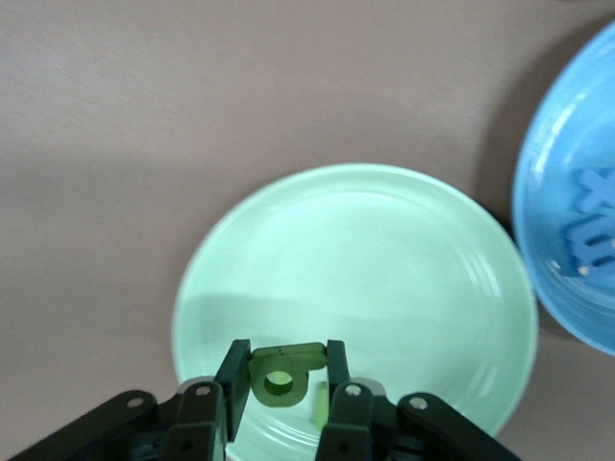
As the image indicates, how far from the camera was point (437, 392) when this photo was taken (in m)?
0.234

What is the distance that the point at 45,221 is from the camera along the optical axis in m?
0.216

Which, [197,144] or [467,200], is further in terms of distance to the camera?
[197,144]

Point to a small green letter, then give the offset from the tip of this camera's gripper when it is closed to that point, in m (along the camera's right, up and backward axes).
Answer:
[281,373], offset (-0.002, 0.003, 0.004)

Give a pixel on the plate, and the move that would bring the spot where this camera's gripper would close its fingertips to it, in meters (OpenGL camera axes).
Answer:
(384, 260), offset (0.054, 0.047, -0.054)

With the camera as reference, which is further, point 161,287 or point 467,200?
point 161,287

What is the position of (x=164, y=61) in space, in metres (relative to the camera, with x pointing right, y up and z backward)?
(-0.079, 0.093, -0.200)

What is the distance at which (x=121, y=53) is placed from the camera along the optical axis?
0.199 meters

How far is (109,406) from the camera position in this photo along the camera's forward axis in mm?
107

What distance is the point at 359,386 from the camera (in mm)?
119

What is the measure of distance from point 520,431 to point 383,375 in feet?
0.344

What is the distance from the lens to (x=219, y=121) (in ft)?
0.676

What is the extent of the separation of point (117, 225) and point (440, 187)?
182 mm

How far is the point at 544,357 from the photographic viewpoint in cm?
23.6

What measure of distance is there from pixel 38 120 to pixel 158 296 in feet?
0.388

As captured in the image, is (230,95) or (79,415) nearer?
(230,95)

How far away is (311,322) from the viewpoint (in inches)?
8.85

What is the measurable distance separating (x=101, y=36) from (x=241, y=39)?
7.5 cm

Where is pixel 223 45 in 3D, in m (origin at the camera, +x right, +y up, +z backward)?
(-0.047, 0.101, -0.199)
